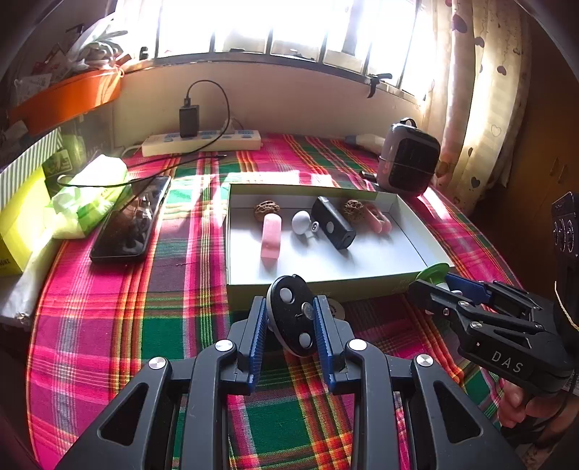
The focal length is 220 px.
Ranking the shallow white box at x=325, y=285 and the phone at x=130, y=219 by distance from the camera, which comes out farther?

the phone

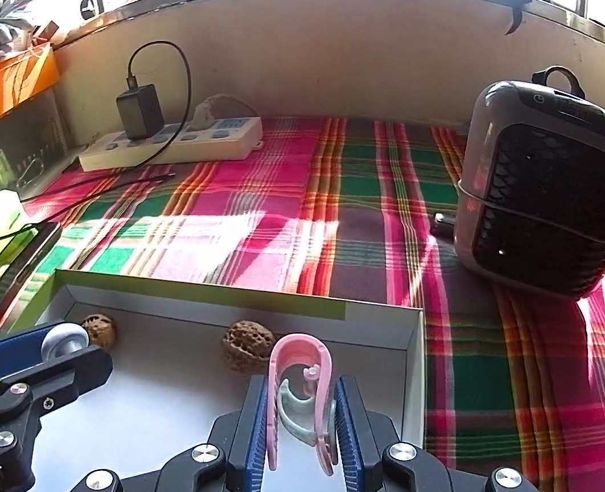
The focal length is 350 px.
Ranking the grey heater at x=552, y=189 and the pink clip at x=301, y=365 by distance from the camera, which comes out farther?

the grey heater

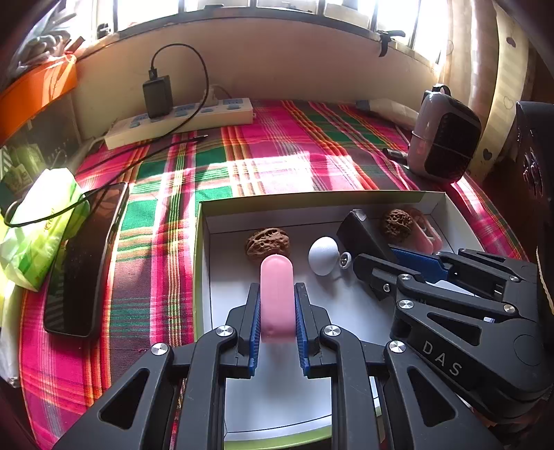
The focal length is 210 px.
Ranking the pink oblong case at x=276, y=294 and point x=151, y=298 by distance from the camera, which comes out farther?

point x=151, y=298

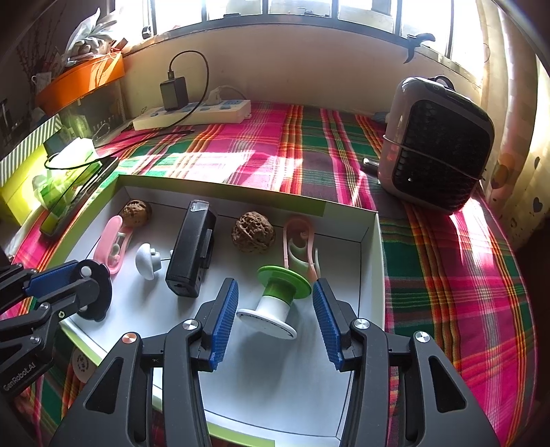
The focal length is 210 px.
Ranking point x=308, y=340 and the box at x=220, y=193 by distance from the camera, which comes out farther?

the box at x=220, y=193

